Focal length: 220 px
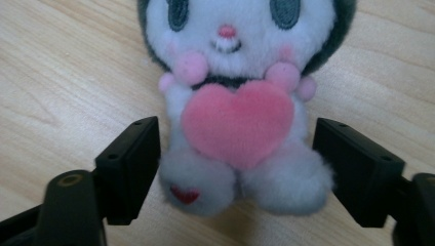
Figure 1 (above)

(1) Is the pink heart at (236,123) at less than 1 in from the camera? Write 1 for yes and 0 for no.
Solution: 0
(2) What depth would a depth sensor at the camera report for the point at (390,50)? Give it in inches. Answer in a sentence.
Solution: The distance between the camera and the point at (390,50) comes out to 4.3 in.
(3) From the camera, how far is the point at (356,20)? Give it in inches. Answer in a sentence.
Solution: The estimated depth of the point at (356,20) from the camera is 4.2 in.
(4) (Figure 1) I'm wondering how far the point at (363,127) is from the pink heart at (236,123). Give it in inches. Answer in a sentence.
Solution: Measured point to point, the pink heart at (236,123) and the point at (363,127) are 3.4 in apart.
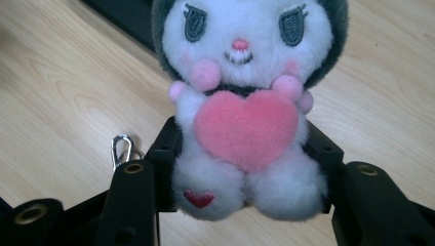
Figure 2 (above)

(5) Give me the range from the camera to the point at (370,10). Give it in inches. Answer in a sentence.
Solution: The camera is separated from the point at (370,10) by 10.0 in.
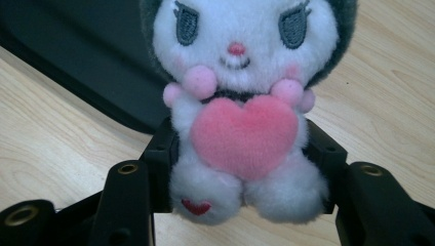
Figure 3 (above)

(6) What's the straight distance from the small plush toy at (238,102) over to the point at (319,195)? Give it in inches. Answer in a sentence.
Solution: The 3D distance between the small plush toy at (238,102) and the point at (319,195) comes to 1.5 in.
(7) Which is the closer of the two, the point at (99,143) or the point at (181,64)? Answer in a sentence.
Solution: Of the point at (99,143) and the point at (181,64), nearest the camera position is the point at (181,64).
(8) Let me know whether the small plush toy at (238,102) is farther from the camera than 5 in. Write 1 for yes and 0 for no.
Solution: 0
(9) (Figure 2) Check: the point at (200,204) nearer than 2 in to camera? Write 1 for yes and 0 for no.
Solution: 0
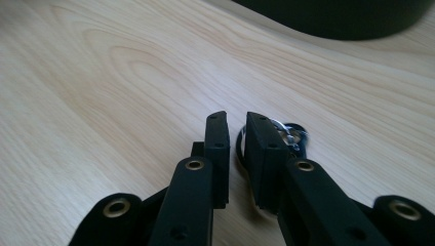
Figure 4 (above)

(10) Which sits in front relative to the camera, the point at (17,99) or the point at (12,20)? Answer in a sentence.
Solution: In this photo, of the point at (17,99) and the point at (12,20), the one closer to the camera is the point at (17,99).
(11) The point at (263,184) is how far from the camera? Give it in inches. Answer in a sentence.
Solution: Measured from the camera, the point at (263,184) is 3.0 in away.
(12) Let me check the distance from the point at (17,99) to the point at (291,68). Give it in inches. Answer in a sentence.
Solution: Measured point to point, the point at (17,99) and the point at (291,68) are 6.7 in apart.
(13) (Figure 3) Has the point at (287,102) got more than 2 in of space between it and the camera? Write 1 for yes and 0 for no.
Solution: 1
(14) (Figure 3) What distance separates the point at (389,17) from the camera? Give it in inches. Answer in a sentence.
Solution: The camera sees the point at (389,17) at a depth of 9.7 in.
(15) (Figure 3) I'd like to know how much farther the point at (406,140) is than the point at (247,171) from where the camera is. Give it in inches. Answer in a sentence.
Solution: Behind the point at (247,171), at a greater camera distance, sits the point at (406,140), by 6.0 in.
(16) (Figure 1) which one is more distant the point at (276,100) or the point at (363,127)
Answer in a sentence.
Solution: In terms of distance to the camera, between the point at (276,100) and the point at (363,127) the larger belongs to the point at (363,127).
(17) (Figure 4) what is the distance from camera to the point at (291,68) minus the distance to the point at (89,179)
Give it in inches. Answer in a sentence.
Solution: Relative to the point at (89,179), the point at (291,68) is further back by 1.2 in.
